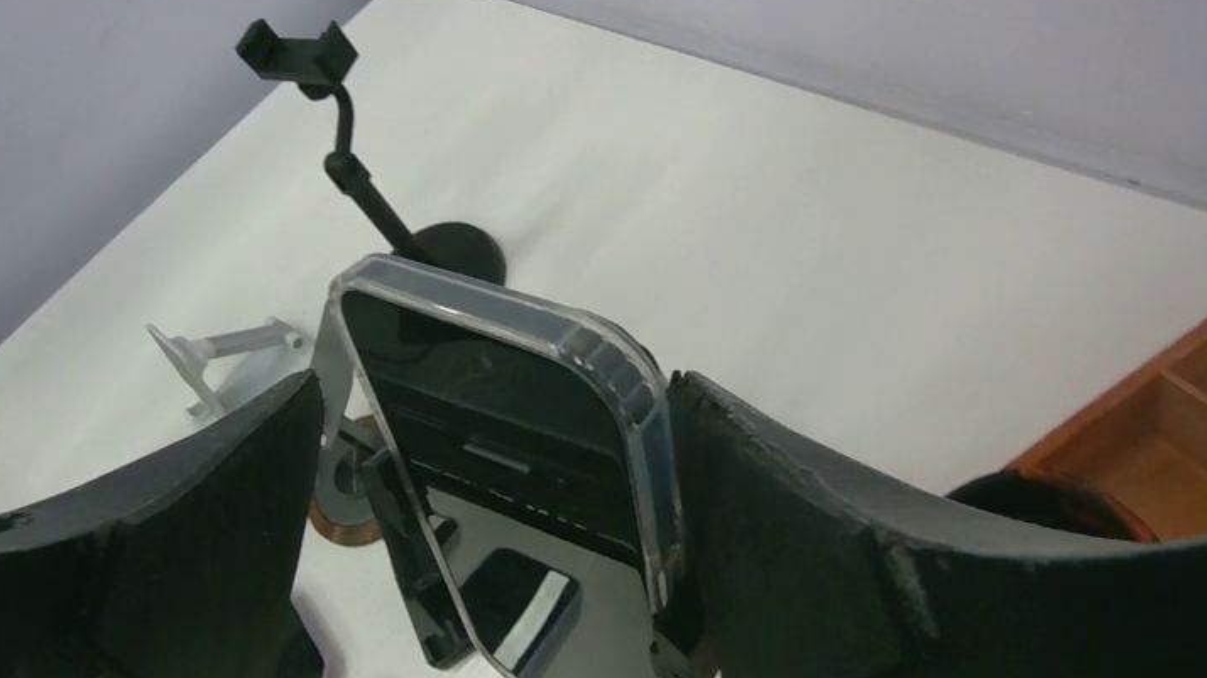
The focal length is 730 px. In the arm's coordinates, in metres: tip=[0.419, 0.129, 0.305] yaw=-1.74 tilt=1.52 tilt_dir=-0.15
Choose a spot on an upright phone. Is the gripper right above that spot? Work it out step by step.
Upright phone: at (516, 403)
Spot straight below the gripper: (493, 385)
Error right in the picture ≈ 0.009 m
Error up in the picture ≈ -0.014 m
Picture right, in the arm's axes = (cos(yaw), sin(yaw)) = (cos(-1.74), sin(-1.74)) = (-0.168, -0.986)
Picture up, in the arm's axes = (-sin(yaw), cos(yaw)) = (0.986, -0.168)
Move = error right × picture right + error up × picture up = 0.009 × (-0.168, -0.986) + (-0.014) × (0.986, -0.168) = (-0.015, -0.007) m
New position = tip + move = (0.419, 0.129) + (-0.015, -0.007) = (0.404, 0.122) m
Length of the move = √((-0.015)² + (-0.007)²) = 0.017 m
Lined up (within 0.02 m)? 0.017 < 0.02, so yes
